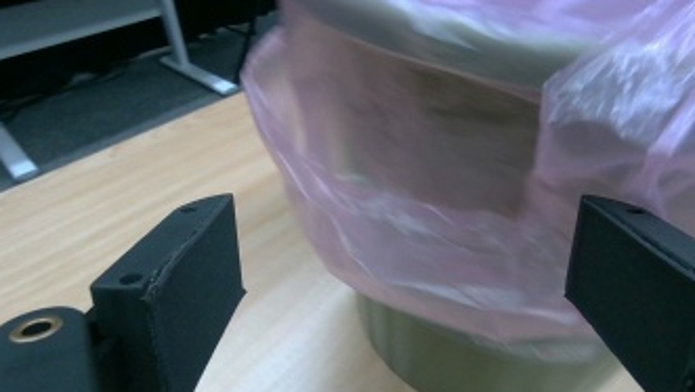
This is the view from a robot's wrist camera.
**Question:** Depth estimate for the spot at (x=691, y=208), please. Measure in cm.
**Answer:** Roughly 9 centimetres from the viewpoint.

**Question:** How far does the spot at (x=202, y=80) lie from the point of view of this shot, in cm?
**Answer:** Looks like 194 centimetres.

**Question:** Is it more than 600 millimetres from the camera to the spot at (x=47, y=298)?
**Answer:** No.

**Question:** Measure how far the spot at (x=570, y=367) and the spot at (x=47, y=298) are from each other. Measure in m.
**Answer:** I'd say 0.30 metres.

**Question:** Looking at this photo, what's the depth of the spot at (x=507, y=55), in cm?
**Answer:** Depth: 9 centimetres.

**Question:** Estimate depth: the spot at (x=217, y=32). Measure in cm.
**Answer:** I'd say 236 centimetres.

